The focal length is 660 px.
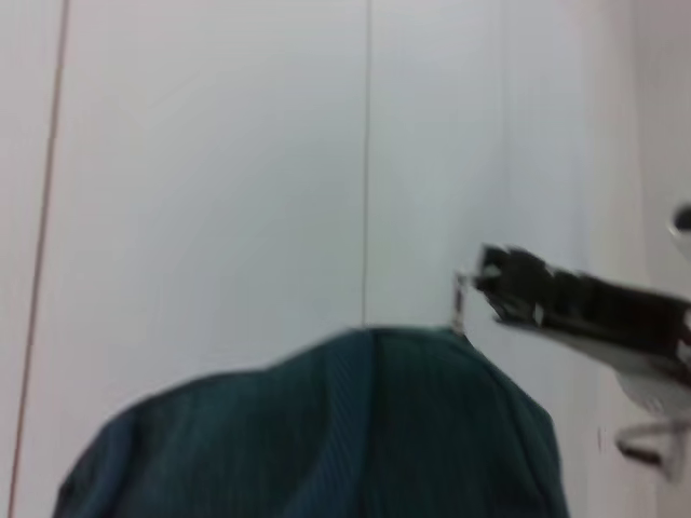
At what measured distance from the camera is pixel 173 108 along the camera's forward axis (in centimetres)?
56.9

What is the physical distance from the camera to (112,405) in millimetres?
504

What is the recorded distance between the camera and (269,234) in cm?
64.1

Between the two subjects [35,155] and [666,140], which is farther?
[666,140]

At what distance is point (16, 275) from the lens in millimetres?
457

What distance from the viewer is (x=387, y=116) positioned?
81.0 centimetres

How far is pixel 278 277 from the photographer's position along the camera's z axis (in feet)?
2.119

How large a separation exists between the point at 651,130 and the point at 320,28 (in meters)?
1.174

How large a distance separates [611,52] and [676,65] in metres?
0.222

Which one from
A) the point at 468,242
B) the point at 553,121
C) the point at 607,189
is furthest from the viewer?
the point at 607,189

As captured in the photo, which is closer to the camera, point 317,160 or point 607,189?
point 317,160

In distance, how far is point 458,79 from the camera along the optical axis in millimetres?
948

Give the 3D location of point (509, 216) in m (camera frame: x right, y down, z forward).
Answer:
(0.267, -0.072, 1.034)

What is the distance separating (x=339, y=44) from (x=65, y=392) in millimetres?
479

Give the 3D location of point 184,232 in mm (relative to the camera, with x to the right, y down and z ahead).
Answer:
(-133, -25, 566)

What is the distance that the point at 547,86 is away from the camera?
1191 mm

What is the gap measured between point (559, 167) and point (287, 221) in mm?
718

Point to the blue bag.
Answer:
(356, 433)
